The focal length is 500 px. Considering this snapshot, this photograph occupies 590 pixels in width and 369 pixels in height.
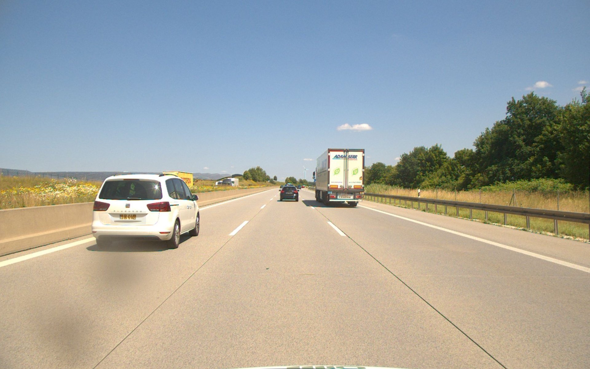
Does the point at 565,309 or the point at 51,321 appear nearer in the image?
the point at 51,321

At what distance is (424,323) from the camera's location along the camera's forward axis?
18.1 ft

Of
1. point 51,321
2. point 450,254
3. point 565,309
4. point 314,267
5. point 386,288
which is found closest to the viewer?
point 51,321

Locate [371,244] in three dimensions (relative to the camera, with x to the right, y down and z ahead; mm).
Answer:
(1860, 1559, 12880)

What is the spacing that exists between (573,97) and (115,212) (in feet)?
130

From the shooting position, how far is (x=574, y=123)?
36906mm

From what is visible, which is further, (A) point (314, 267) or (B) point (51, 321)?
(A) point (314, 267)

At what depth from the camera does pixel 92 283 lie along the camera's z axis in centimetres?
757

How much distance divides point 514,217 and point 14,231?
19991 mm

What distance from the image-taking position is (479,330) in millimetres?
5216

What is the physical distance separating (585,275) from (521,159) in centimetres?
6095

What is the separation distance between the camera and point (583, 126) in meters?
35.5

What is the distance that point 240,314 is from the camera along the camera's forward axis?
579 cm

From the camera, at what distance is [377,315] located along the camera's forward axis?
5.90 metres

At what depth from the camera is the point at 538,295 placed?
702 centimetres

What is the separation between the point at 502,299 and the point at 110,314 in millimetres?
5086

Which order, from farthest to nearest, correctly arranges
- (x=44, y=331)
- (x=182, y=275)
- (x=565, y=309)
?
1. (x=182, y=275)
2. (x=565, y=309)
3. (x=44, y=331)

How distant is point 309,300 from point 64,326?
9.58 feet

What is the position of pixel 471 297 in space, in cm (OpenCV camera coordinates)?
(239, 153, 691)

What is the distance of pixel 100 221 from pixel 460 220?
1769 cm

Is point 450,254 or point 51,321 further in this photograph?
point 450,254

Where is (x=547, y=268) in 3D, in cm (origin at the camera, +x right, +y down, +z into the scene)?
(469, 157, 938)

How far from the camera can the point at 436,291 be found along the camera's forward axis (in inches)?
286
